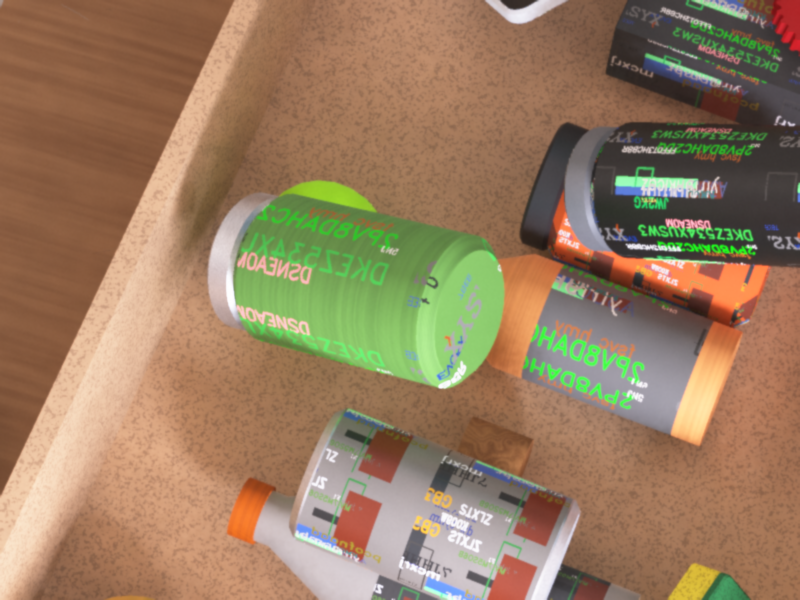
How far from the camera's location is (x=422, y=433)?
4.969 feet

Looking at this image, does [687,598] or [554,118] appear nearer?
[687,598]

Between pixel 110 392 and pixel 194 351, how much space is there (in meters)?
0.075

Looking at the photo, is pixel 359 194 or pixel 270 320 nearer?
pixel 270 320

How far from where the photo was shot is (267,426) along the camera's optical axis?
1.516 meters

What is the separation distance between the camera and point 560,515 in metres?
1.373

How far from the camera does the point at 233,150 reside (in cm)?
153.5

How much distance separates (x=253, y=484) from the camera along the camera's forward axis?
4.796 ft

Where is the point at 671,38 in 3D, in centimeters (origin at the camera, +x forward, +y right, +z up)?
(152.7, 13.7, 13.2)

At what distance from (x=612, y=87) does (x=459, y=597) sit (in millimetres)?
328

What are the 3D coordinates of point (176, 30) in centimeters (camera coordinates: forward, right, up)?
(159.5, -11.8, 14.2)

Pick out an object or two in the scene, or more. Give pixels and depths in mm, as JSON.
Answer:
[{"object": "jar", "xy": [357, 287], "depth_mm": 1378}, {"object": "bottle", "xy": [612, 346], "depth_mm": 1467}]

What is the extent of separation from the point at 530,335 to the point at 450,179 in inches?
4.89

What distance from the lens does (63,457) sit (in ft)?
4.667

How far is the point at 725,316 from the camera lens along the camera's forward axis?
58.72 inches

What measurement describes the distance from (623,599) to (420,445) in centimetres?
12.9

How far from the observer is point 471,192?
1559 millimetres
